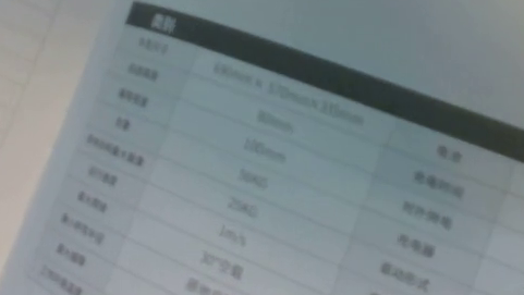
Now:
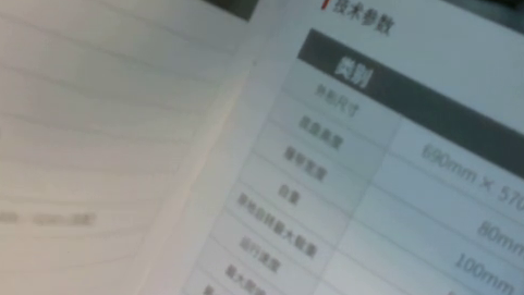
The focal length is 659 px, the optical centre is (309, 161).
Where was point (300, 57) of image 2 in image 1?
[127, 22]
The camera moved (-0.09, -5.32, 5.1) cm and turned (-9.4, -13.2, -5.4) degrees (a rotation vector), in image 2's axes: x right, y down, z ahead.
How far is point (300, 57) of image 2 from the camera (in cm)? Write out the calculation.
In image 1: (127, 22)
Lens distortion: small
Without the rotation = (127, 22) rotated by (9.4, 13.2, 5.4) degrees = (297, -99)
Shift in y = -99 − 57 = -156 px
Pixels from centre = -99 − 161 = -260 px
Depth = (focal length × move down − pixels from centre × move ahead) ÷ shift = (659 × (-5.32) − (-260) × 5.1) ÷ (-156) = (-3505.88 − (-1326)) ÷ (-156) = -2179.88 ÷ (-156) = 14.0 cm
